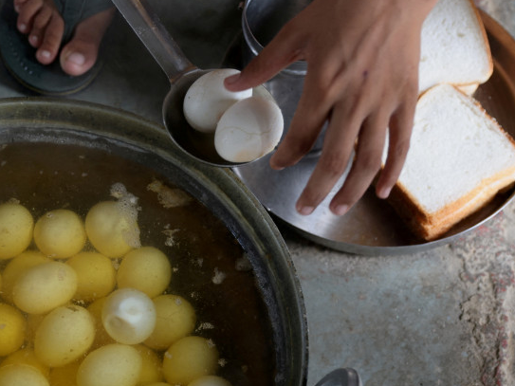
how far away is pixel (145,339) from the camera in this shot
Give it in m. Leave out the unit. 0.652
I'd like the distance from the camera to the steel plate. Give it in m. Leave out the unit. 0.807
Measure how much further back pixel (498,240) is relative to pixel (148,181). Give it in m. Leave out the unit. 0.153
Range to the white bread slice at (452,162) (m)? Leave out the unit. 0.772
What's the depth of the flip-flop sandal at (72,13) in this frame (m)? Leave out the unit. 0.809
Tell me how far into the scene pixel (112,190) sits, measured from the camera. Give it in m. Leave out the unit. 0.682
